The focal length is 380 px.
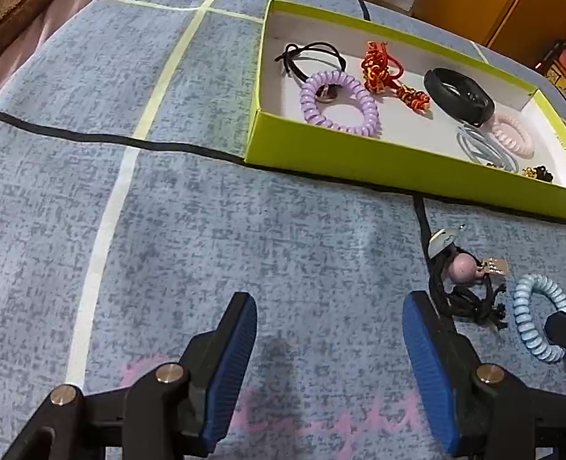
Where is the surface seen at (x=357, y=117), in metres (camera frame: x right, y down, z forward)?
(0.047, -0.072, 0.230)

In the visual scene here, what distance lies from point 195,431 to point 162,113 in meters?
0.170

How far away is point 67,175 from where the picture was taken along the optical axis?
0.156 metres

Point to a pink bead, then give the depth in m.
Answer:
(466, 279), 0.171 m

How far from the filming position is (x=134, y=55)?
0.711 feet

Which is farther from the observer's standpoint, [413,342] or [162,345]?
[162,345]

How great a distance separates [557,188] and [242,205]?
202 millimetres

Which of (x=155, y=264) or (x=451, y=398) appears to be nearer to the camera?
(x=451, y=398)

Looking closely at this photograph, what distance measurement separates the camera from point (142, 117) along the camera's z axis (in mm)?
188

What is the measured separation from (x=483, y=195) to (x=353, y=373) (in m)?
0.138

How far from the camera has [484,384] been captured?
0.220ft

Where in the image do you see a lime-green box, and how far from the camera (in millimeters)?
(412, 172), 189 millimeters

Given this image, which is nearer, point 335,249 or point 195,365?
point 195,365

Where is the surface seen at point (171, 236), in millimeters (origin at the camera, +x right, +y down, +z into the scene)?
(-48, 3, 157)

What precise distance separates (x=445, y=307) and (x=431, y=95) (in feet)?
0.609

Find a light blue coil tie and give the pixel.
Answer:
(537, 322)

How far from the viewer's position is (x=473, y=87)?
0.904 ft

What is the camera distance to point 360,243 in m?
0.177

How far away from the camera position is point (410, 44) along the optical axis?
0.895ft

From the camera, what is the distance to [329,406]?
131 millimetres
